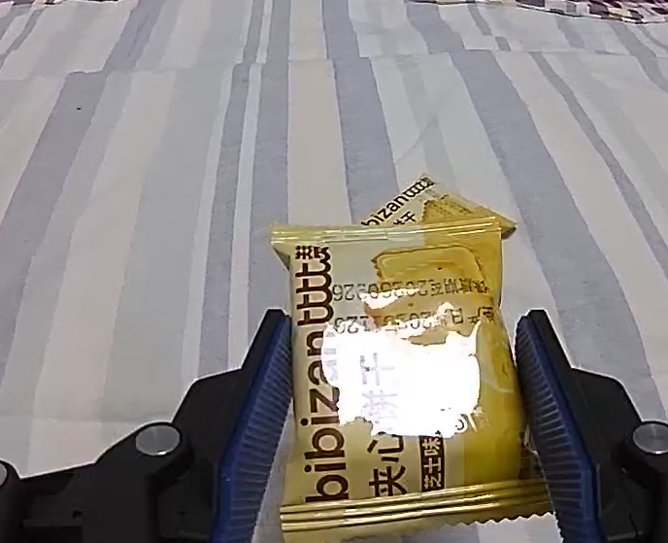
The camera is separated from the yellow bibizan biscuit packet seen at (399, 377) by 11.5 cm.
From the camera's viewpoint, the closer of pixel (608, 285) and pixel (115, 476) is pixel (115, 476).
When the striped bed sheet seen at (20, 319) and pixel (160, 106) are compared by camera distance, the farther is pixel (160, 106).
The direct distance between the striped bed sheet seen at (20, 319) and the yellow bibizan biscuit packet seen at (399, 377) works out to 20.9 cm.
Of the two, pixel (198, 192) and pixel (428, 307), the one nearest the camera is pixel (428, 307).
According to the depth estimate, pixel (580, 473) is 7.3 cm from the camera.
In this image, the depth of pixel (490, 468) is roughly 10.6 cm.
